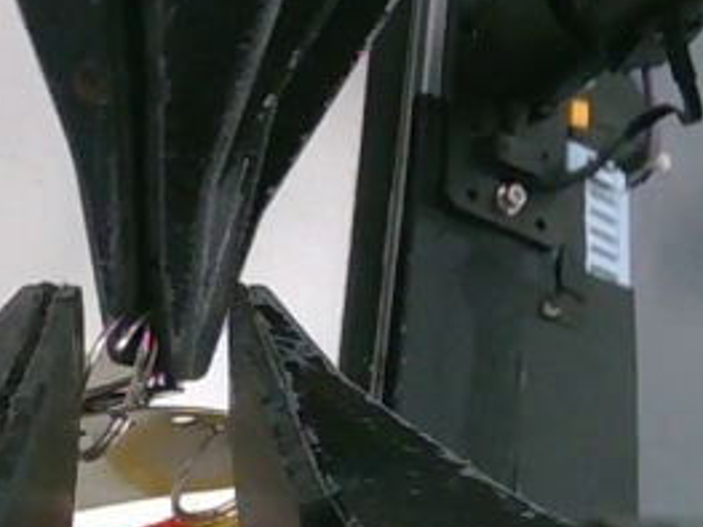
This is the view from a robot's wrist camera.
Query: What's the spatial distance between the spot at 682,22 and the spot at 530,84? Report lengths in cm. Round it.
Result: That's roughly 8 centimetres.
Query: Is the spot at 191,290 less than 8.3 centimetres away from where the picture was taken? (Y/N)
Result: N
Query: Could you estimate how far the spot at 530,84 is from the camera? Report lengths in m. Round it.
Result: The depth is 0.59 metres.
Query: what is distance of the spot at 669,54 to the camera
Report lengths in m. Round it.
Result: Close to 0.54 metres.
